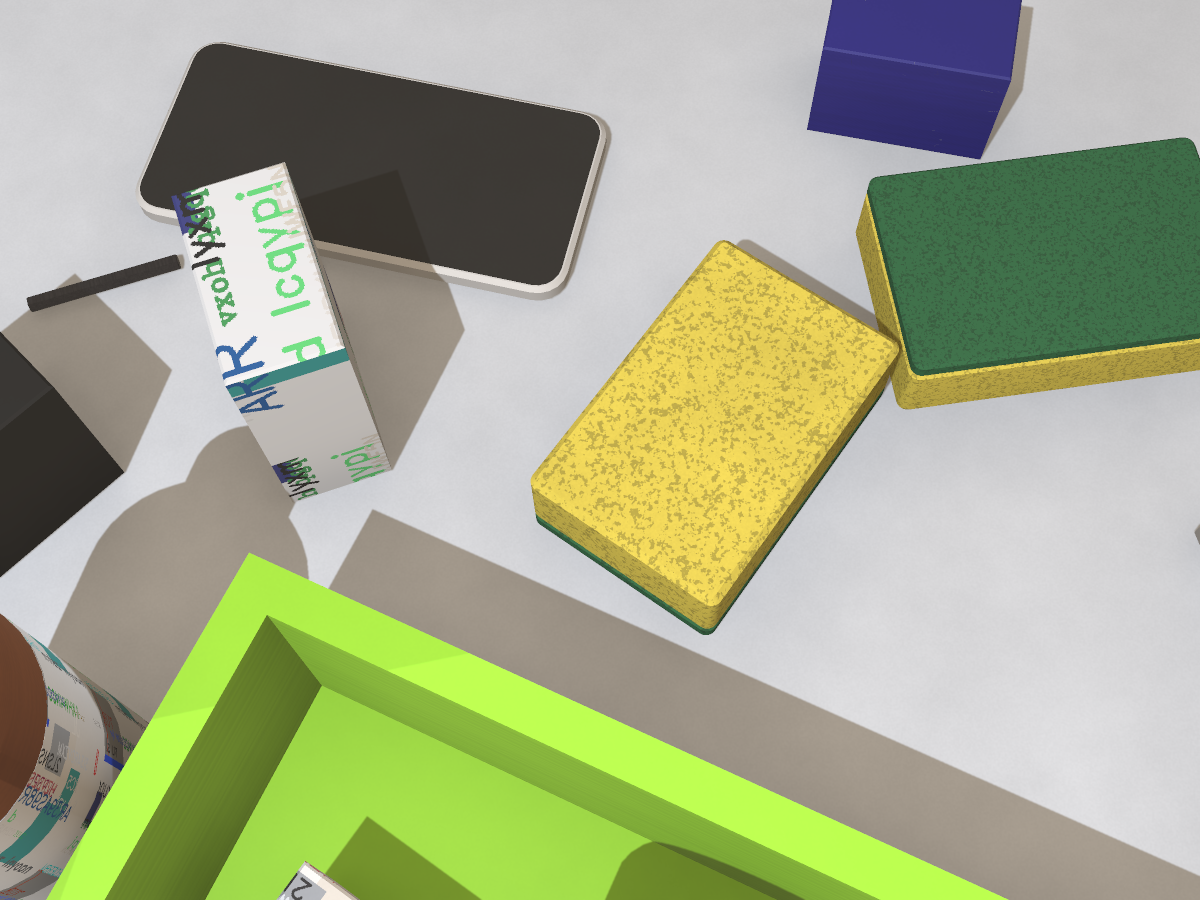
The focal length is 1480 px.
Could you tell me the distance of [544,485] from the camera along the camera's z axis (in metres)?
0.42

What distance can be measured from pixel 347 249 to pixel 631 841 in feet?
0.68

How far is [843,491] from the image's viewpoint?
454 millimetres

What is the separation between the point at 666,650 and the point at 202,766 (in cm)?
13.9

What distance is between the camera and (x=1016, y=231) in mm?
452

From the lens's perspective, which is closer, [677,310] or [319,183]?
[677,310]

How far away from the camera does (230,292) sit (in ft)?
1.27

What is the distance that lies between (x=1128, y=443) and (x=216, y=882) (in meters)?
0.30

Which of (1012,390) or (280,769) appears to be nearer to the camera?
(280,769)

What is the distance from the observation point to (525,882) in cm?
40.7

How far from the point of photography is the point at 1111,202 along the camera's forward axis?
1.496 feet

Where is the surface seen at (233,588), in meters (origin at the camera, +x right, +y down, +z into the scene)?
(-0.091, 0.034, 0.366)

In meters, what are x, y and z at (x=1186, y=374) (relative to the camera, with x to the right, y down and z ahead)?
(0.186, -0.024, 0.467)

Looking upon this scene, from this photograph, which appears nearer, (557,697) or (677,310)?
(557,697)

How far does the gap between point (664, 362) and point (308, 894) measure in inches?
7.00

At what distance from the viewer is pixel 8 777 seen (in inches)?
11.78

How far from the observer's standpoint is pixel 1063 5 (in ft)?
1.72
